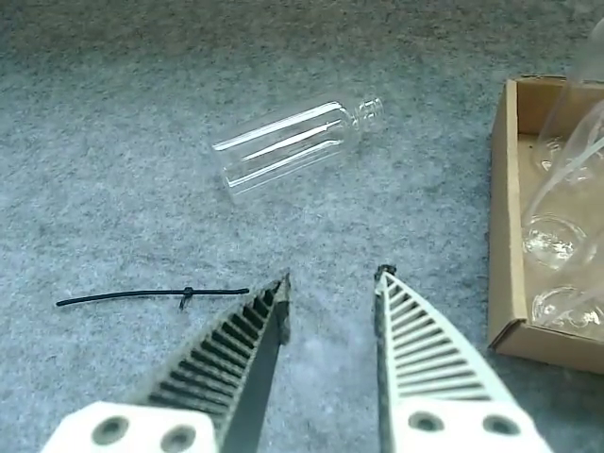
**Question:** Need depth of the surface at (356, 233) from the camera.
**Answer:** 24.7cm

**Question:** Give me the range from the camera to the surface at (81, 28).
**Answer:** 39.3cm

**Question:** Answer this for the image: the surface at (545, 293) closer to the camera than the surface at (213, 188)? (yes/no)
**Answer:** yes

**Question:** What's the length of the vector from the surface at (356, 233) to the surface at (500, 214)?
**Answer:** 7.6cm

**Question:** How far from the surface at (545, 293) is the surface at (213, 188)?
**Answer:** 19.8cm

**Question:** I'd like to know the distance between the surface at (267, 92) and the surface at (81, 28).
**Answer:** 20.7cm

**Question:** How much further from the camera does the surface at (577, 113) appear to be than the surface at (500, 214)?
**Answer:** 3.7cm

**Question:** Depth estimate for the surface at (267, 92), please.
**Answer:** 32.2cm

